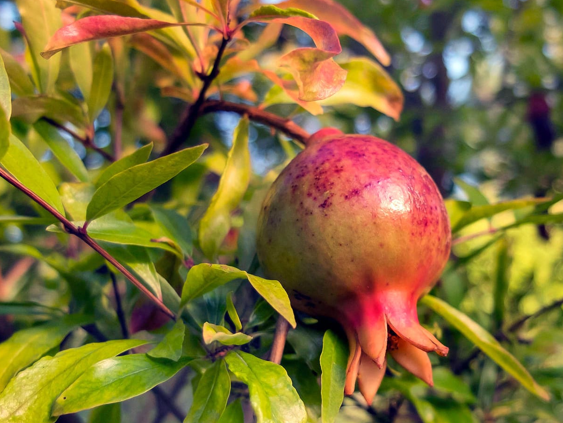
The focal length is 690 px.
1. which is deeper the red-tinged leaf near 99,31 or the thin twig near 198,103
The thin twig.
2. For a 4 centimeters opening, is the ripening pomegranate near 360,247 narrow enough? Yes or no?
No.
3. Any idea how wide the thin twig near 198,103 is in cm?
0.4 centimeters.
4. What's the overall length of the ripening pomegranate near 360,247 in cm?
9.8 centimeters.
